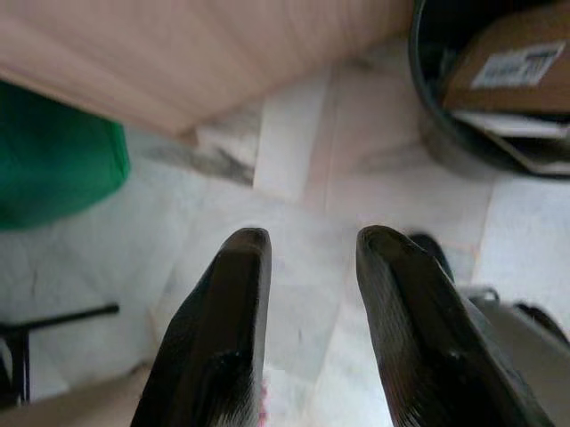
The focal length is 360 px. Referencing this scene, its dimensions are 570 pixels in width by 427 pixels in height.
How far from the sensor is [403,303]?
6.5 cm

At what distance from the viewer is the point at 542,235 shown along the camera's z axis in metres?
0.58

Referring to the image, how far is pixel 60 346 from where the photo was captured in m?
0.86

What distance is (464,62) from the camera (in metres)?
0.51

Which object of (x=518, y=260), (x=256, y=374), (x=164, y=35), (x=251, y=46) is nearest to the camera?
(x=256, y=374)

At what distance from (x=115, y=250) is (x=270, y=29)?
62.4 cm

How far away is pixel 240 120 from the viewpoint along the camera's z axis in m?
0.73

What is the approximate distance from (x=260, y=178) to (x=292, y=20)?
326 millimetres

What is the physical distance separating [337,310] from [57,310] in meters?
0.68

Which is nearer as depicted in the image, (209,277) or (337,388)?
(209,277)

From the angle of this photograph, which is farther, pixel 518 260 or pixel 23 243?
pixel 23 243

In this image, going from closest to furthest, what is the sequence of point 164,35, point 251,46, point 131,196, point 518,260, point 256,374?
point 256,374 < point 164,35 < point 251,46 < point 518,260 < point 131,196

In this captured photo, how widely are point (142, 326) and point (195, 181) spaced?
0.35 metres

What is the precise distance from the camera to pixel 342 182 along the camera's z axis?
0.67 metres

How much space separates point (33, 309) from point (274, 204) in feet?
2.21

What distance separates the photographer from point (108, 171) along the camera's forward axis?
2.656 feet

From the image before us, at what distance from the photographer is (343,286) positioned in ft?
2.17

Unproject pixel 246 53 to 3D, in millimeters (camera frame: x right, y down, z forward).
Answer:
(-58, -217, 499)

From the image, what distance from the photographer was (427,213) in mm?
627

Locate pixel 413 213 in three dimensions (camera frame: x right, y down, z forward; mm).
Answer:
(221, 4, 635)

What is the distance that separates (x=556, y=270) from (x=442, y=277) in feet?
2.11

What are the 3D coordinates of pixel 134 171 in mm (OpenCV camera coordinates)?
(-347, -90, 819)

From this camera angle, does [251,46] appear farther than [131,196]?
No
